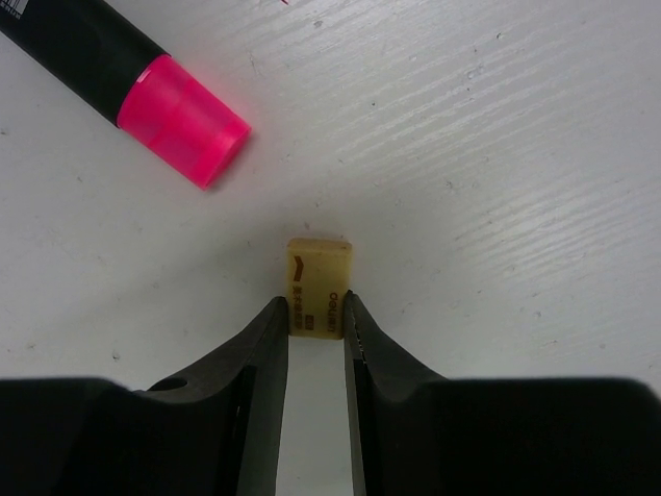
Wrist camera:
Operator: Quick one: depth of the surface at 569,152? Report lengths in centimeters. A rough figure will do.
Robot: 14 cm.
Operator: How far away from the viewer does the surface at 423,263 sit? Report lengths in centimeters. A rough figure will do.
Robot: 15 cm.
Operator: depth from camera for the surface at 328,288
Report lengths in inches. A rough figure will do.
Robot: 5 in.
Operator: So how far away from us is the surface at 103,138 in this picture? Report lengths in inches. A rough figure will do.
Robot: 5 in.
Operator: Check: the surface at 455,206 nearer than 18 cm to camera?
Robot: Yes.
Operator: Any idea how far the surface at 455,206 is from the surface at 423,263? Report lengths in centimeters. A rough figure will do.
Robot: 2 cm.
